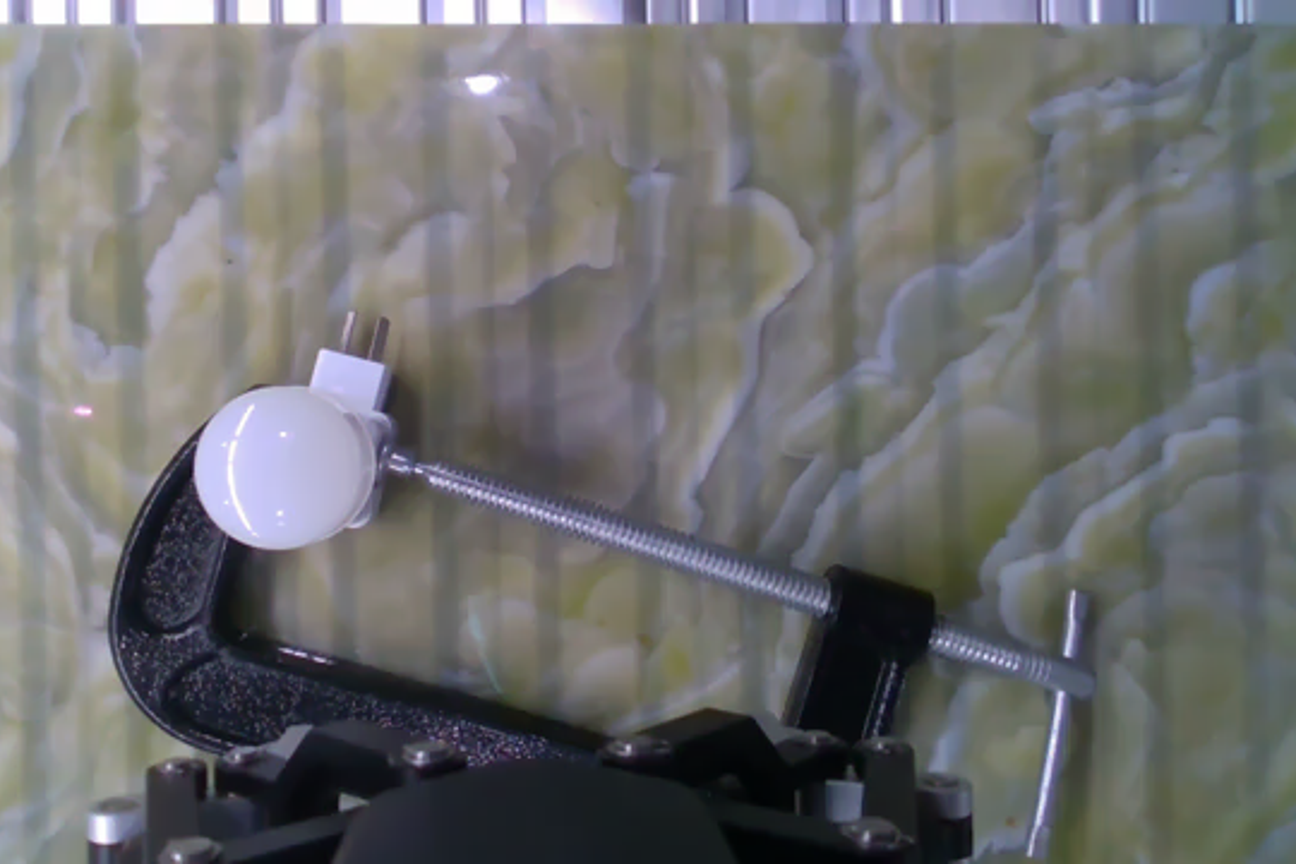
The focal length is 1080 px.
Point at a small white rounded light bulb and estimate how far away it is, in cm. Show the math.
Position in the image: (286, 464)
Opposite edges: (195, 468), (378, 468)
Span in pixels = 378 - 195 = 183 px
True span ≈ 5.4 cm
Depth = focal length × true span / span in pixels = 1080 × 5.4 / 183 = 31.9 cm
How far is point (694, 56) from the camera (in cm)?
42.8
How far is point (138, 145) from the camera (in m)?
0.424
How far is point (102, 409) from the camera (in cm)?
42.3
